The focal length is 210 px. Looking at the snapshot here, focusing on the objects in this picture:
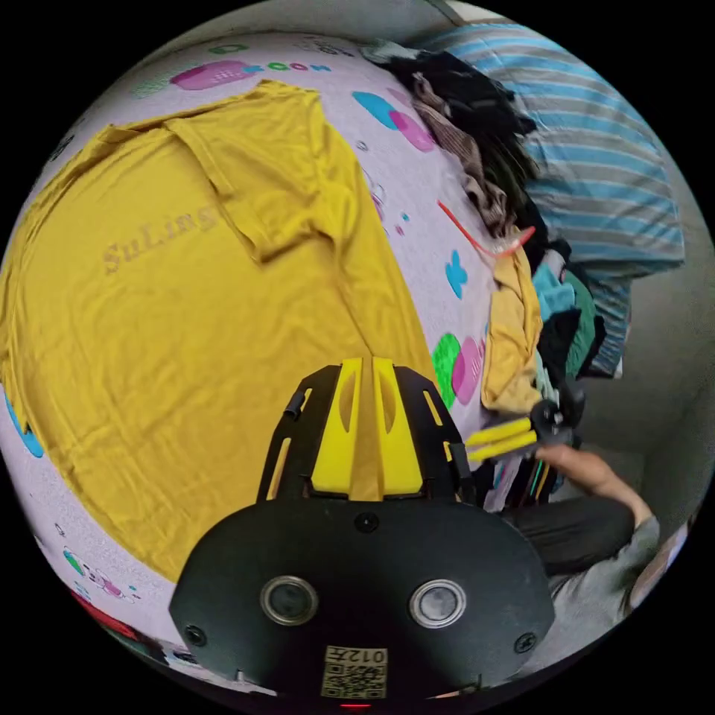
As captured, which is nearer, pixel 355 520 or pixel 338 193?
pixel 355 520

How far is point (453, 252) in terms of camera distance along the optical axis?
42.3cm

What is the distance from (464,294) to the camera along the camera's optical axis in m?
0.455

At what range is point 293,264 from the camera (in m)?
0.219

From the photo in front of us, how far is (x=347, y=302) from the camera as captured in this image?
0.263 meters

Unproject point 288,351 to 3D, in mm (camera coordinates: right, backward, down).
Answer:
(-82, -228, -12)

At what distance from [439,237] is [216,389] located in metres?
0.475

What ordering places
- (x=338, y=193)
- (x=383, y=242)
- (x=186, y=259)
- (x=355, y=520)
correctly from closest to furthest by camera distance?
(x=355, y=520) → (x=186, y=259) → (x=338, y=193) → (x=383, y=242)

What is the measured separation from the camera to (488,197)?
45.9 centimetres

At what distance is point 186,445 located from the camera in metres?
0.165

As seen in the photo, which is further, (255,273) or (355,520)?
(255,273)

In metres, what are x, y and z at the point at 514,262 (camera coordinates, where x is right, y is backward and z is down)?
(0.546, -0.579, -0.356)

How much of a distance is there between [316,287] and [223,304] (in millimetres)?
108

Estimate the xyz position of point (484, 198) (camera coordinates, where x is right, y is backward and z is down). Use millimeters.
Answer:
(374, -452, -497)

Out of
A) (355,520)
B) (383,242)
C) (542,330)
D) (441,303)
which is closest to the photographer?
(355,520)

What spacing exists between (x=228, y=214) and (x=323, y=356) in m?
0.201

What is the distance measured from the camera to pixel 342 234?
0.237 metres

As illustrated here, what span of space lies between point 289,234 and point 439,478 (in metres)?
0.257

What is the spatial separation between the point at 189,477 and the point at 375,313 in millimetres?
315

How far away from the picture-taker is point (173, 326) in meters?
0.154

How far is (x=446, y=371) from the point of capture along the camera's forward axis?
421 mm

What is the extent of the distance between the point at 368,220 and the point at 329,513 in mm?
310

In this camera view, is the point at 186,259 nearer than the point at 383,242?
Yes
